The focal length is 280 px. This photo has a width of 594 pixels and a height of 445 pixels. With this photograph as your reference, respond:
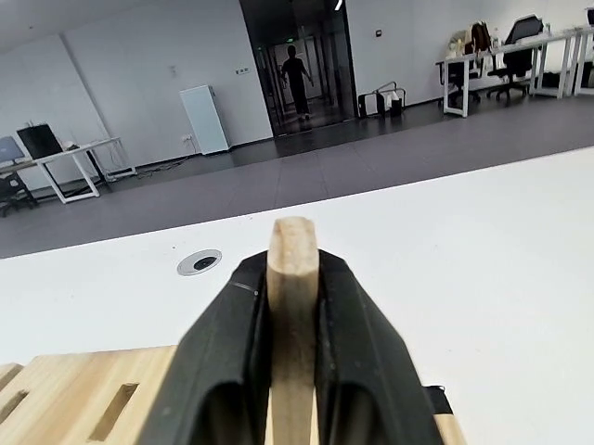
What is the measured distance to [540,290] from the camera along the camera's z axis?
21.2cm

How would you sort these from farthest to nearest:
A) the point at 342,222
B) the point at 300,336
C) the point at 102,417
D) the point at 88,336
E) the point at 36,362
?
the point at 342,222 → the point at 88,336 → the point at 36,362 → the point at 102,417 → the point at 300,336

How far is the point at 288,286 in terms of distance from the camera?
6.8 centimetres

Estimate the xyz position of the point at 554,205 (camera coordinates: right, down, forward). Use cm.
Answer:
(28.4, -3.6, 30.8)

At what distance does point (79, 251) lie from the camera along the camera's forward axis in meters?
0.446

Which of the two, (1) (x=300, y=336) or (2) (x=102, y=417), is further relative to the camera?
(2) (x=102, y=417)

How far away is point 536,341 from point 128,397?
0.865ft

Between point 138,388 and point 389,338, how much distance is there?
177mm

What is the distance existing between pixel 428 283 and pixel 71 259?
488 mm

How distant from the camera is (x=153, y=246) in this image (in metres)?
0.411

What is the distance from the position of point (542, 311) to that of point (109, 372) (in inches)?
11.82

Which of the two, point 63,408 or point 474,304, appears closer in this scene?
point 63,408

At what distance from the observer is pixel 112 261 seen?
39.2 centimetres

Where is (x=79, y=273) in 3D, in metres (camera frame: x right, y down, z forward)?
(-0.292, 0.048, 0.381)

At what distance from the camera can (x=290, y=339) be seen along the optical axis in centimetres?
7.3

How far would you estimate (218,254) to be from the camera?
35.6 cm

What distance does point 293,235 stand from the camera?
78 mm
